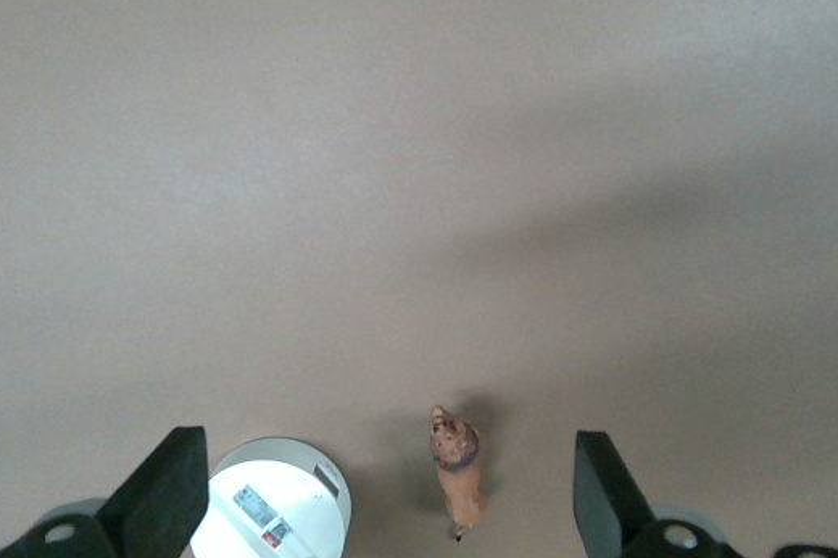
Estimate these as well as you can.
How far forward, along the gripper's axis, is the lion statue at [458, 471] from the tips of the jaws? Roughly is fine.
Around 0.25 m

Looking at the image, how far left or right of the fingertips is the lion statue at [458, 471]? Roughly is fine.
0.03 m right

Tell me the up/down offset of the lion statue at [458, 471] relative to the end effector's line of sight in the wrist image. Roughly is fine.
0.13 m down

